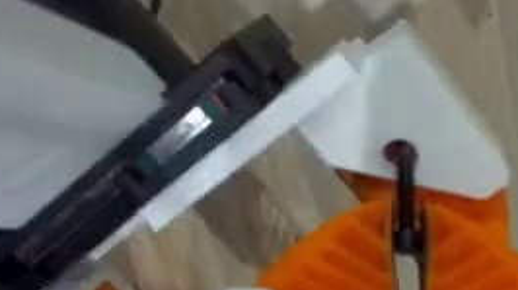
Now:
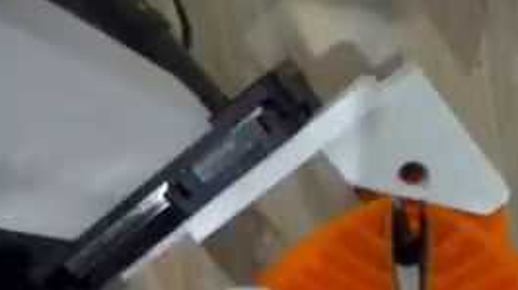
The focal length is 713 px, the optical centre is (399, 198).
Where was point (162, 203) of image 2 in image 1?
[114, 189]
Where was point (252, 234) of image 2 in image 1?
[248, 198]
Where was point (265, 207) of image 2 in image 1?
[260, 171]
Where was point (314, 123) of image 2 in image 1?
[285, 96]
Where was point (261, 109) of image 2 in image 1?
[223, 82]
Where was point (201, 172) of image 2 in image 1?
[156, 153]
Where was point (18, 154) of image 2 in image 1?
out of view
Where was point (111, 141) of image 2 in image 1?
[44, 122]
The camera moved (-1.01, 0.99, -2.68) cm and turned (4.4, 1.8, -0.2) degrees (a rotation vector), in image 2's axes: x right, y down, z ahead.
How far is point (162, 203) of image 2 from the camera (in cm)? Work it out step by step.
In image 1: (114, 189)
Lens distortion: small
With the camera's turn undone = (114, 189) rotated by (-4.4, -1.8, 0.2) degrees = (87, 243)
Shift in x = 87 - 162 = -75 px
Pixels from centre = 87 - 399 = -312 px
Depth = (focal length · move right - pixels from centre · move ahead) / shift = (713 · (-1.01) - (-312) · (-2.68)) / (-75) = (-720.13 - 836.16) / (-75) = -1556.29 / (-75) = 20.8 cm
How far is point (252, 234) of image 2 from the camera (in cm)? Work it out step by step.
In image 1: (248, 198)
Lens distortion: small
With the camera's turn undone = (248, 198) rotated by (-4.4, -1.8, 0.2) degrees = (224, 252)
Shift in x = 224 - 252 = -28 px
Pixels from centre = 224 - 399 = -175 px
Depth = (focal length · move right - pixels from centre · move ahead) / shift = (713 · (-1.01) - (-175) · (-2.68)) / (-28) = (-720.13 - 469) / (-28) = -1189.13 / (-28) = 42.5 cm
